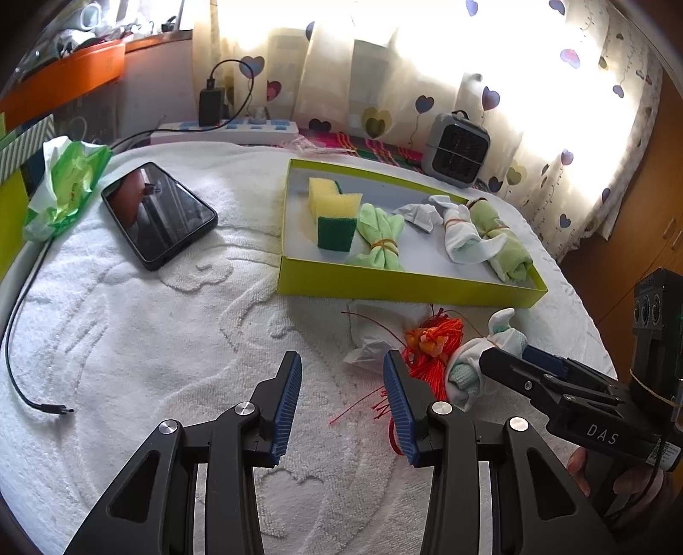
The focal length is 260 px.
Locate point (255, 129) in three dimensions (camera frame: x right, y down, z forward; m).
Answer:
(-0.136, -0.257, 0.347)

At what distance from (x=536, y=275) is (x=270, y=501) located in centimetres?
32.2

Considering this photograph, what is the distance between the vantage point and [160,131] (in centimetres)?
30.1

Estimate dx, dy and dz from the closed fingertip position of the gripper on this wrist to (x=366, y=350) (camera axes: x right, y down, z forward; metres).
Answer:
(0.016, 0.002, 0.026)

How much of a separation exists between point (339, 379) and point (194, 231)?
6.16 inches

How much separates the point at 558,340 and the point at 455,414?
0.276 meters

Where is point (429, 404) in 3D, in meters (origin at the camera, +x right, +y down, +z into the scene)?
(0.029, 0.038, 0.078)

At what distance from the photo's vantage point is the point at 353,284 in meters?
0.175

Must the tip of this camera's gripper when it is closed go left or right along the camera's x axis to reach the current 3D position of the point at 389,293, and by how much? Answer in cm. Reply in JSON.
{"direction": "right", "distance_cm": 3.6}

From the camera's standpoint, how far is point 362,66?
1.189 feet

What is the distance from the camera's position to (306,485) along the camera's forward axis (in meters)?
0.109

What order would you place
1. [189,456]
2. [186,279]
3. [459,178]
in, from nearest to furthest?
[189,456]
[186,279]
[459,178]

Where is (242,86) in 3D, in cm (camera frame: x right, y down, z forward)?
(-17.2, -35.6, 33.3)

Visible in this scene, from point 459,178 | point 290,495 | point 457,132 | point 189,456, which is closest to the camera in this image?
point 189,456

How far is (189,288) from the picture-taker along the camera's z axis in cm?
16.4

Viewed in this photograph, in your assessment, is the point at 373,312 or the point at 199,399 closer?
the point at 199,399

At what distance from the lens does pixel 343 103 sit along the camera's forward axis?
1.351 ft

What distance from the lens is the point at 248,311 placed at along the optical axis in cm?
16.7

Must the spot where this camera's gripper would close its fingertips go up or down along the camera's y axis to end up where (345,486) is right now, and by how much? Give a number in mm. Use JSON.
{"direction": "down", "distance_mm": 69}

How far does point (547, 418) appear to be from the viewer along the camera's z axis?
161mm

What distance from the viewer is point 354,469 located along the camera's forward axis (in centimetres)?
11.9

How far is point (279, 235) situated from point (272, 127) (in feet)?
0.889

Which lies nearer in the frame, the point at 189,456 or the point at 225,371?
the point at 189,456

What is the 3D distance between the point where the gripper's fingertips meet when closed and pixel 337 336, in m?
0.042

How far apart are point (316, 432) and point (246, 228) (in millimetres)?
172

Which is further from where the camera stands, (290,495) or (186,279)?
(186,279)

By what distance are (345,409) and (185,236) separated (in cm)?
17.0
